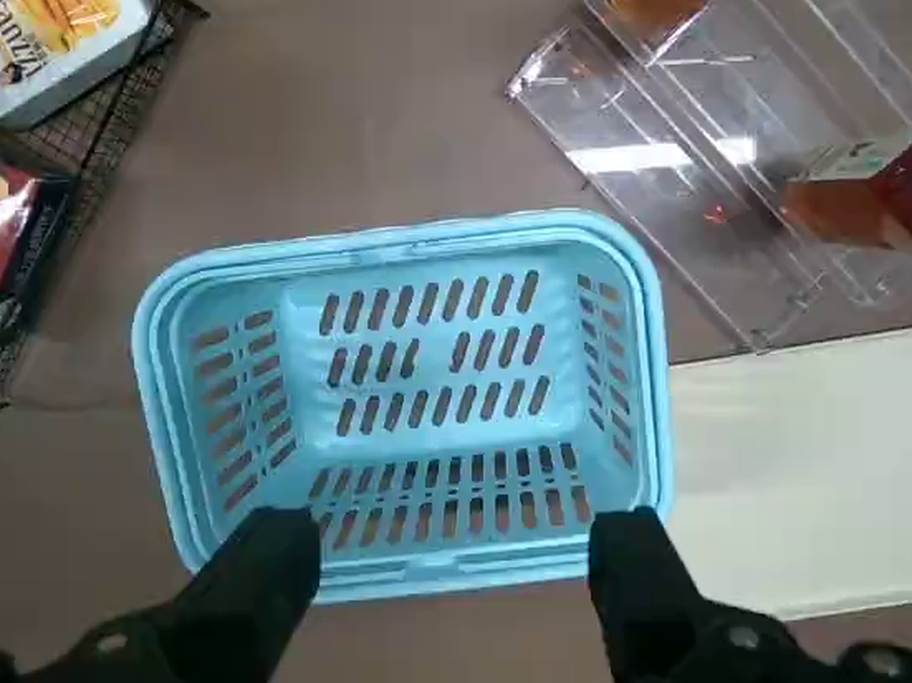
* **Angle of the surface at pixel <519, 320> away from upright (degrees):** 89
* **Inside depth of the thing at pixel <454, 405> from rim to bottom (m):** 0.18
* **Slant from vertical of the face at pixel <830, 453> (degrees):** 90
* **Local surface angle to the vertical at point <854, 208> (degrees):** 1
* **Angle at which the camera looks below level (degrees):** 78
